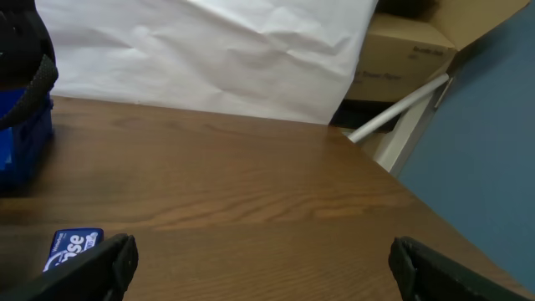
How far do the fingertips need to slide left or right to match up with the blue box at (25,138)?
left 10.8 in
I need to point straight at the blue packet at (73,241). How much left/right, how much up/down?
left 7.0 in, then down 4.4 in
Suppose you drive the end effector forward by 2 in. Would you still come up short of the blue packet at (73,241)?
yes
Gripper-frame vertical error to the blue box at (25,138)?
down 2.2 in
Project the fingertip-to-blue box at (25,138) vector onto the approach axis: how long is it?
approx. 7.8 in
